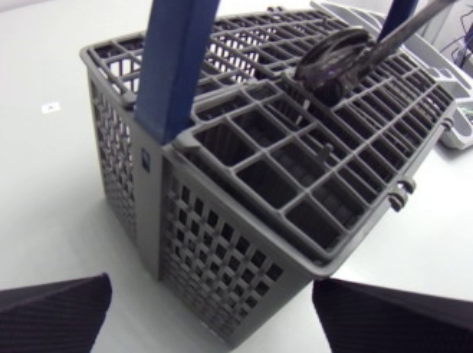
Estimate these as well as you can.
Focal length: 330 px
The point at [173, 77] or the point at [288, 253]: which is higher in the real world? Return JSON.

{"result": "point at [173, 77]"}

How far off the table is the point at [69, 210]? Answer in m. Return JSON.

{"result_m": 0.000}

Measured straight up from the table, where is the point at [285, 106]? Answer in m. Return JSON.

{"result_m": 0.119}

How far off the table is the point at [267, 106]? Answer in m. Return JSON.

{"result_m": 0.121}

